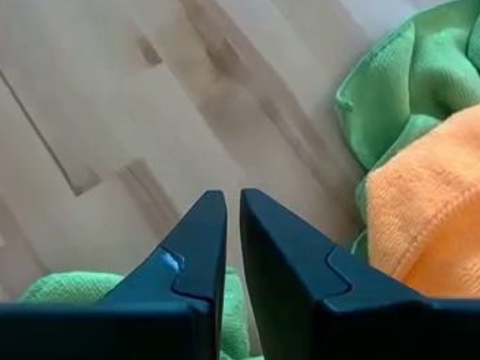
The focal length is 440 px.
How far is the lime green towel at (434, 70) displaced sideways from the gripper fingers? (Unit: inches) Right by 5.5 inches
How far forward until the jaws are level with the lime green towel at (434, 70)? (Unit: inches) 7.3 inches
